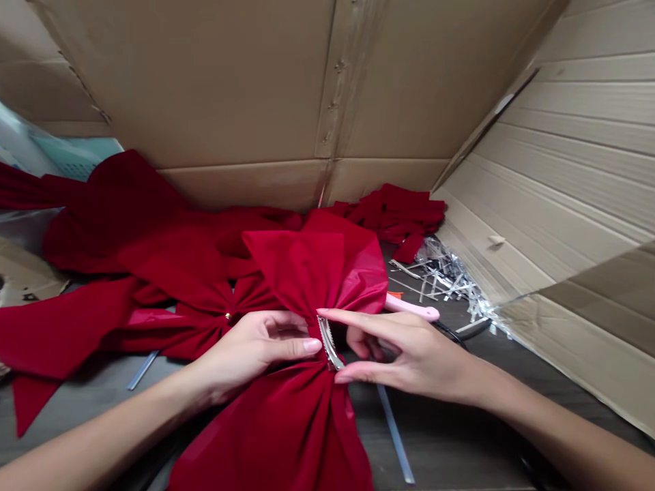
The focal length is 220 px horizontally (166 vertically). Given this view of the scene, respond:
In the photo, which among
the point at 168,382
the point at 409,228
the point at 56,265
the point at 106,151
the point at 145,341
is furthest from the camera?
the point at 409,228

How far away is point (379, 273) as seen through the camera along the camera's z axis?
304 millimetres

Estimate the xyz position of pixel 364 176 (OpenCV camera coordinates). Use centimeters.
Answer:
(7.6, -20.2, 51.3)

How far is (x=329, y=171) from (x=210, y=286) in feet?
1.25

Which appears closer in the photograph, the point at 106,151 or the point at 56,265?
the point at 56,265

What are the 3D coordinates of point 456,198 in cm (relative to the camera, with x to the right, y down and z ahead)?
(24.8, -12.4, 50.4)

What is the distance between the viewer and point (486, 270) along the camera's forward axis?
40.2cm

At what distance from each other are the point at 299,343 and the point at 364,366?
5.7cm

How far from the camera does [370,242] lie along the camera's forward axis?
12.53 inches

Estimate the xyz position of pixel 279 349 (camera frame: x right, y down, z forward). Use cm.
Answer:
(-4.3, 12.1, 18.6)

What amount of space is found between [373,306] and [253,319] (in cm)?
14.4

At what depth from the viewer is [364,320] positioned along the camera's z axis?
0.626 ft

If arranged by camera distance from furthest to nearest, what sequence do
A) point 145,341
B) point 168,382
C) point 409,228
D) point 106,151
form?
1. point 409,228
2. point 106,151
3. point 145,341
4. point 168,382

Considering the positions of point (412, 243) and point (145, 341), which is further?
point (412, 243)

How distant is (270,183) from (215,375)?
0.41m

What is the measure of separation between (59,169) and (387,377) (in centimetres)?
61.6

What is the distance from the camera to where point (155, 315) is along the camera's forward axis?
8.92 inches

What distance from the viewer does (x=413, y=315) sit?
0.20 metres

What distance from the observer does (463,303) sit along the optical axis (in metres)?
0.38

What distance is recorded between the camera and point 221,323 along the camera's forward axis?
0.813 feet

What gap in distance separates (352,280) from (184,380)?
204mm

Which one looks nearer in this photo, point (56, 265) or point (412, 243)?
point (56, 265)

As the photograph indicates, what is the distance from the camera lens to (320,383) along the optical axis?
0.620ft
